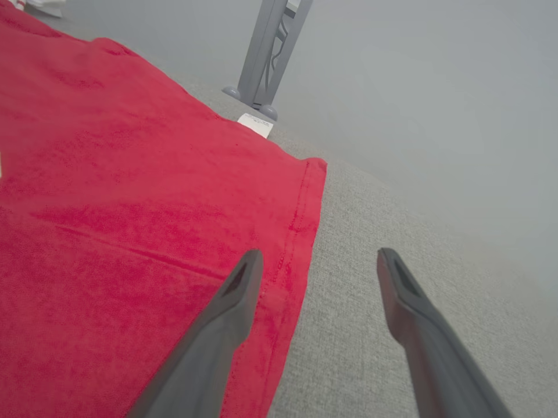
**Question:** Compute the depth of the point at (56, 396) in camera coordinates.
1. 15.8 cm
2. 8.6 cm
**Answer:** 2. 8.6 cm

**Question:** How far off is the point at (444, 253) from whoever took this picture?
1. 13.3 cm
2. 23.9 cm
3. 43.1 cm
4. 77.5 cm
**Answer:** 2. 23.9 cm

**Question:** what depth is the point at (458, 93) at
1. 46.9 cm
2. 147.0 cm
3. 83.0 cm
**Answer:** 1. 46.9 cm

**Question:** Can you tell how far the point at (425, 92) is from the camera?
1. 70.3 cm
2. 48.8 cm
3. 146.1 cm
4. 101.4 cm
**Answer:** 2. 48.8 cm

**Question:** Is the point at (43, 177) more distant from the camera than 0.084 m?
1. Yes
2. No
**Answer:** 1. Yes

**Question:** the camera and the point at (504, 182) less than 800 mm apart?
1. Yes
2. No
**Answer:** 1. Yes

